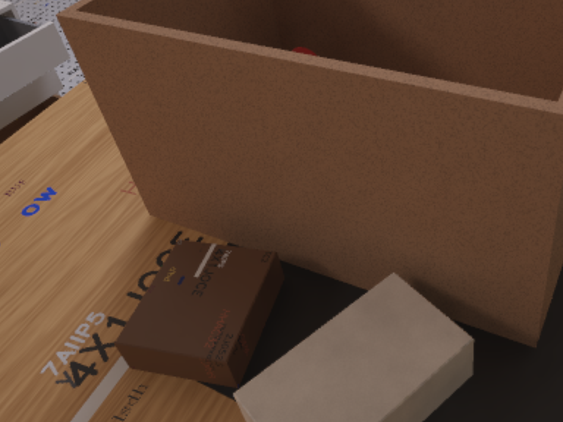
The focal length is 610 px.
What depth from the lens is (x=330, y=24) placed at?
20.15 inches

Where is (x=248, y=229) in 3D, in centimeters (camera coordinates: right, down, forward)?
(-2.2, 1.2, 42.9)

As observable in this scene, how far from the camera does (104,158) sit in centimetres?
55.9

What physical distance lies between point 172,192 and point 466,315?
0.222 meters

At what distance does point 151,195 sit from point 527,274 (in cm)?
27.9

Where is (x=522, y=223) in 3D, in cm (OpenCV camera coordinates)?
(11.7, 0.7, 28.4)

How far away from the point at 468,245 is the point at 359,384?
0.299 ft

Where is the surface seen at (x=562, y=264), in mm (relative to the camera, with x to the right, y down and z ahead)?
(183, 36, 380)

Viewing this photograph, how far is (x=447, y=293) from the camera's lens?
14.02 inches

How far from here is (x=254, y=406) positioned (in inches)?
12.54

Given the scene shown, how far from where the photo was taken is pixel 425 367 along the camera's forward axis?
31.2cm

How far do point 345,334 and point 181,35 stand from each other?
0.604ft

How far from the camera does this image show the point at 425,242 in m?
0.334

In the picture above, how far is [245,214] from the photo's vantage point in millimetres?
417

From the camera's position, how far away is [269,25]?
538 mm

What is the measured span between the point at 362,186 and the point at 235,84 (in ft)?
0.290

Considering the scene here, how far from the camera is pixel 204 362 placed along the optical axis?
0.360 m
